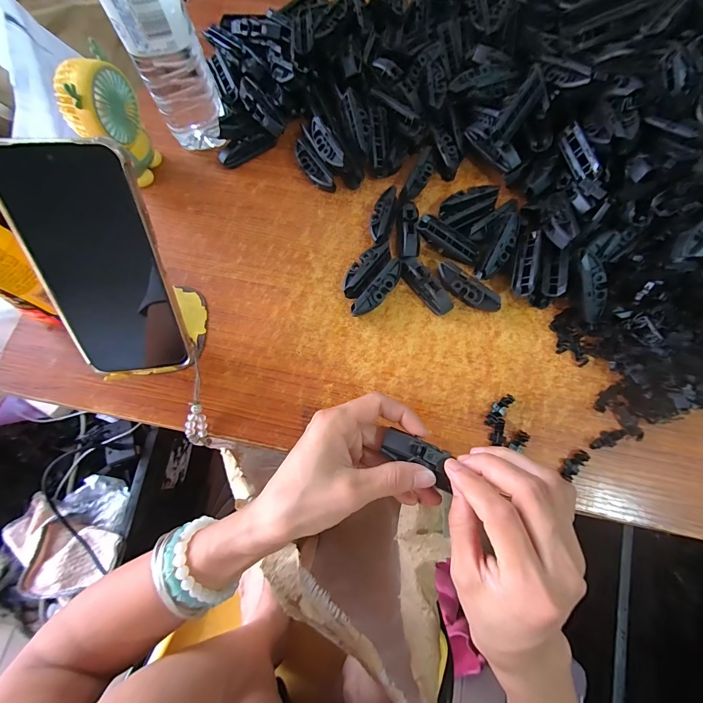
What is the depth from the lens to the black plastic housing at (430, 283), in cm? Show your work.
Edges: (402, 259), (449, 312)
Actual size across the view ~ 7.1 cm
Apparent size = sqrt((449 - 402)**2 + (312 - 259)**2) = 71 px
Focal length ~ 340 px
Depth = focal length * actual size / apparent size = 340 * 7.1 / 71 = 34.0 cm
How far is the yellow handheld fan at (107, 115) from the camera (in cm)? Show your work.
Edges: (61, 62), (159, 166)
Actual size across the view ~ 14.2 cm
Apparent size = sqrt((159 - 61)**2 + (166 - 62)**2) = 143 px
Depth = focal length * actual size / apparent size = 340 * 14.2 / 143 = 33.8 cm
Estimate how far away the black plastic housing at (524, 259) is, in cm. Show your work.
Edges: (532, 231), (521, 298)
Actual size across the view ~ 6.6 cm
Apparent size = sqrt((532 - 521)**2 + (298 - 231)**2) = 68 px
Depth = focal length * actual size / apparent size = 340 * 6.6 / 68 = 33.0 cm
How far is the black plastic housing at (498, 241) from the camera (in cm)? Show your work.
Edges: (518, 211), (483, 280)
Actual size across the view ~ 7.8 cm
Apparent size = sqrt((518 - 483)**2 + (280 - 211)**2) = 77 px
Depth = focal length * actual size / apparent size = 340 * 7.8 / 77 = 34.4 cm
